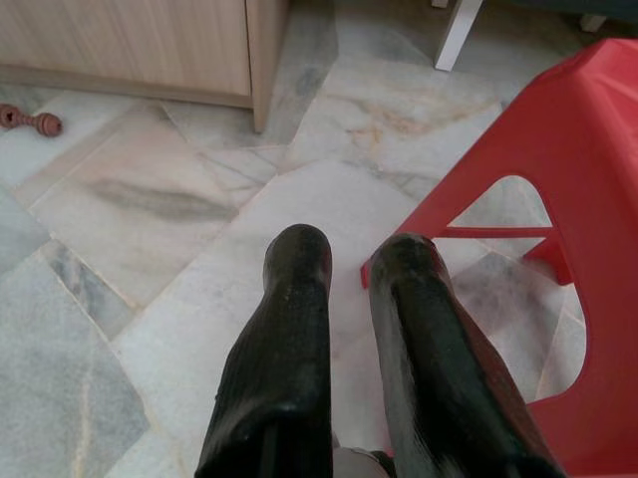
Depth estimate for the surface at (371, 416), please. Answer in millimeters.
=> 556 mm.
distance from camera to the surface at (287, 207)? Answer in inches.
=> 27.5 in.
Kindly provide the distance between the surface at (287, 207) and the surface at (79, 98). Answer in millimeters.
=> 460 mm.
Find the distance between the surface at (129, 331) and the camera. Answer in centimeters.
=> 57.5 cm.
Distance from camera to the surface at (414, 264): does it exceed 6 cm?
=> Yes.
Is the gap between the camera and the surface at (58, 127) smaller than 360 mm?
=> No.
